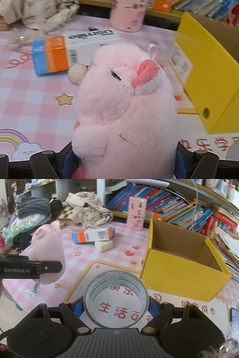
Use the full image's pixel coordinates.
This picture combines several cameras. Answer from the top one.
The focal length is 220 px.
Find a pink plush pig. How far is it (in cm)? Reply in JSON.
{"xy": [125, 109], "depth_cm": 10.9}
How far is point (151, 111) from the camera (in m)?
0.110
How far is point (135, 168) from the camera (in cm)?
10.6
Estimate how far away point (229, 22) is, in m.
0.744
